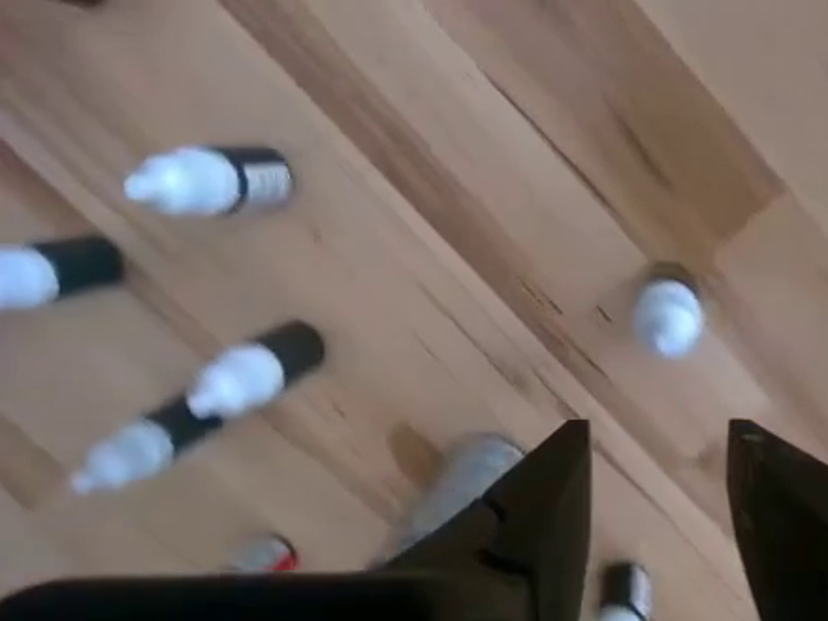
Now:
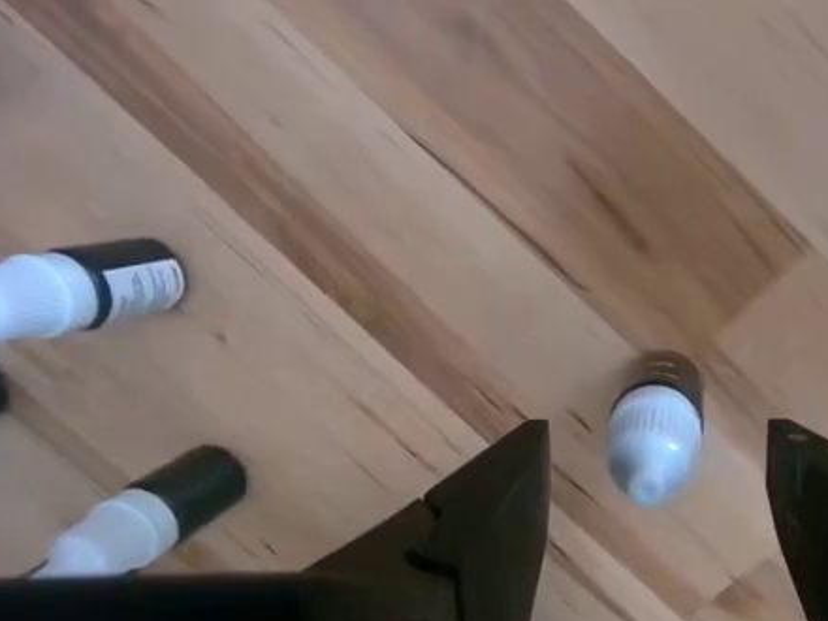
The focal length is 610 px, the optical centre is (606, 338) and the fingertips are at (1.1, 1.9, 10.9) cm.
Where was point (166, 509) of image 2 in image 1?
[278, 364]
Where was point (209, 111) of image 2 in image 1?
[328, 47]
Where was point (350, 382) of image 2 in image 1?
[419, 272]
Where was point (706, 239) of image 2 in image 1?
[709, 177]
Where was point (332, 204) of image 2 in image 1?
[419, 127]
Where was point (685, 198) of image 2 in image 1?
[696, 143]
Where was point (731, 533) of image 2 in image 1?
[709, 406]
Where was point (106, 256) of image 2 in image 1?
[244, 157]
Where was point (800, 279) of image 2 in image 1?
[778, 213]
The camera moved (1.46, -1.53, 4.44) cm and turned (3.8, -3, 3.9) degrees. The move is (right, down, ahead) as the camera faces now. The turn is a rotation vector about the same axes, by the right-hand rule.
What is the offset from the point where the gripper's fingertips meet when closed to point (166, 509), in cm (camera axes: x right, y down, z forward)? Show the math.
In image 1: (278, 364)
Lens distortion: small
Corrected for the turn = (278, 364) rotated by (-3.8, 3, -3.9) degrees = (320, 424)
Disparity in x = 320 - 166 = 154 px
Pixels from centre = 320 - 606 = -286 px
Depth = (focal length · move right - pixels from centre · move ahead) / disparity = (610 · 1.46 - (-286) · 4.44) / 154 = (890.6 - (-1269.84)) / 154 = 2160.44 / 154 = 14.0 cm
Right of the camera = (x - centre x) · depth / focal length = (166 - 606) · 14.0 / 610 = -10.1 cm
Down from the camera = (y - centre y) · depth / focal length = (509 - 338) · 14.0 / 610 = 3.9 cm
Offset = (right, down, depth) - fingertips = (-10.1, 3.9, 14.0) - (1.1, 1.9, 10.9) = (-11.2, 2.0, 3.1) cm
Between the fingers? no
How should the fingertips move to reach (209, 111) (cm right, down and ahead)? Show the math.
In image 1: (328, 47)
Lens distortion: small
Corrected for the turn = (328, 47) rotated by (-3.8, 3, -3.9) degrees = (356, 118)
Disparity in x = 356 - 209 = 147 px
Pixels from centre = 356 - 606 = -250 px
Depth = (focal length · move right - pixels from centre · move ahead) / disparity = (610 · 1.46 - (-250) · 4.44) / 147 = (890.6 - (-1110)) / 147 = 2000.6 / 147 = 13.6 cm
Right of the camera ≈ -9.0 cm
Down from the camera ≈ -5.1 cm
Offset = (right, down, depth) - fingertips = (-9.0, -5.1, 13.6) - (1.1, 1.9, 10.9) = (-10.1, -7.0, 2.7) cm
Between the fingers? no
